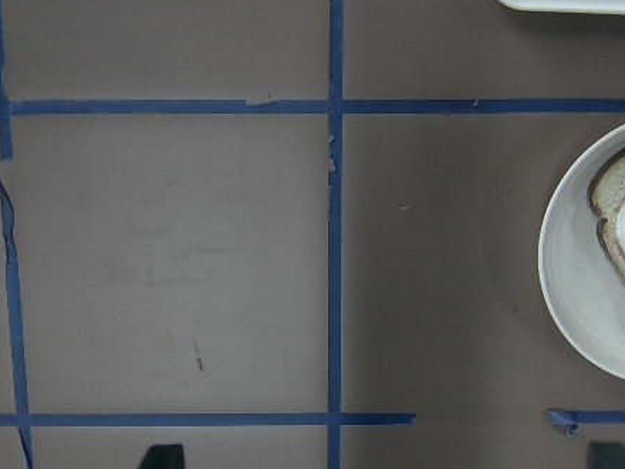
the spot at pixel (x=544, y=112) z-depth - 472 millimetres.
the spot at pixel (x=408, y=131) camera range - 476 millimetres.
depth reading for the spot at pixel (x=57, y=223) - 495 millimetres.
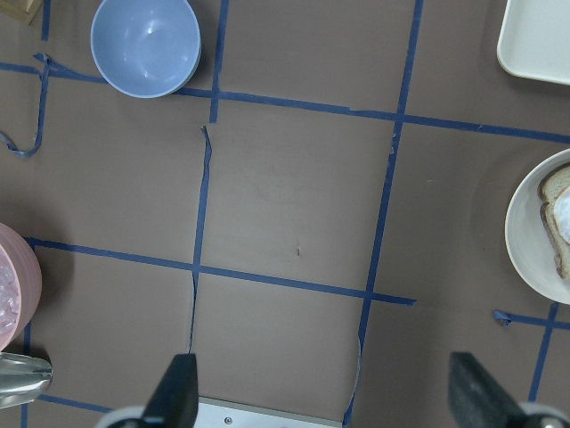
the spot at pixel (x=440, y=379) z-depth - 568 millimetres.
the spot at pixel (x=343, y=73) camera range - 527 millimetres.
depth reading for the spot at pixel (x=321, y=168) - 545 millimetres.
